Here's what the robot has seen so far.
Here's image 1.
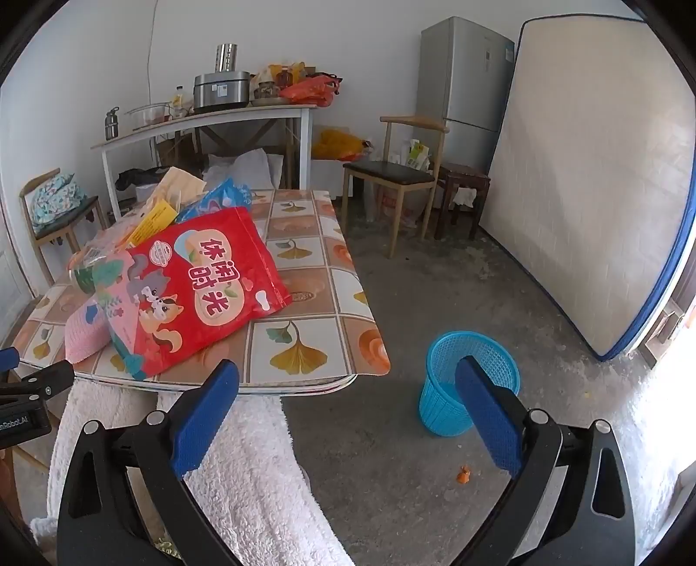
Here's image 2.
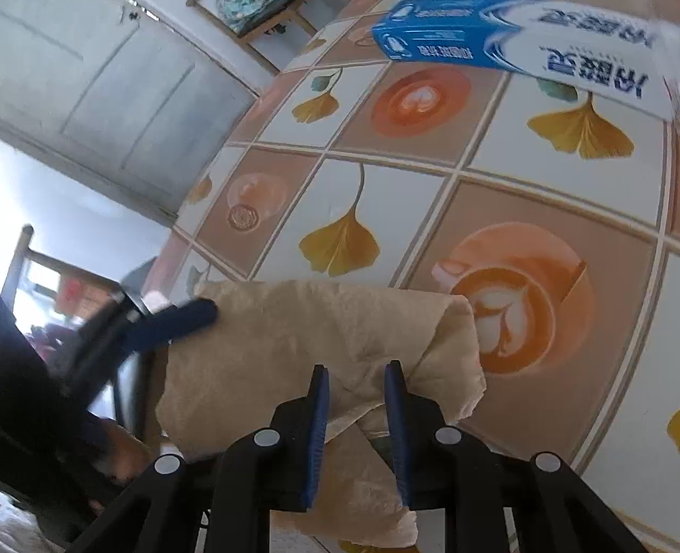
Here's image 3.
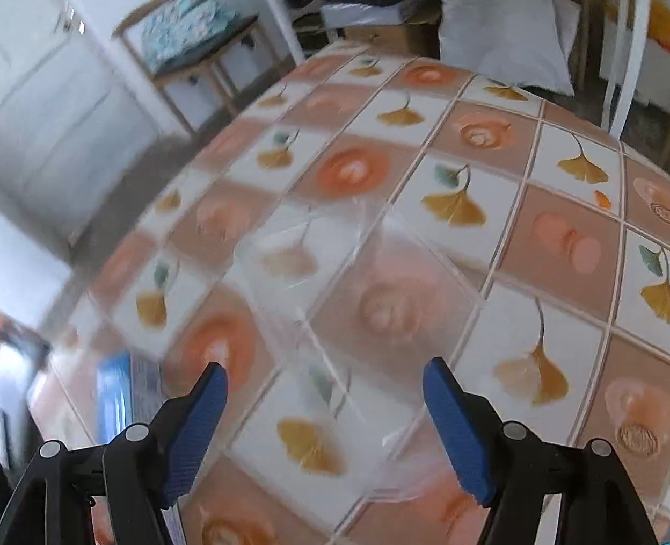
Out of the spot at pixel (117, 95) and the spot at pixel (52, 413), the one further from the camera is the spot at pixel (117, 95).
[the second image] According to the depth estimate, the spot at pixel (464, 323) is 118 millimetres from the camera.
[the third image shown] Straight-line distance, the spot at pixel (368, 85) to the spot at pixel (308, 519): 458 millimetres.
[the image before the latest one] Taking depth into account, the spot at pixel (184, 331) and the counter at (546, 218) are 174 millimetres apart.
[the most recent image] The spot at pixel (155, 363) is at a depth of 245 millimetres.
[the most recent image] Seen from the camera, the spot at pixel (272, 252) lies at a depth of 277 millimetres.
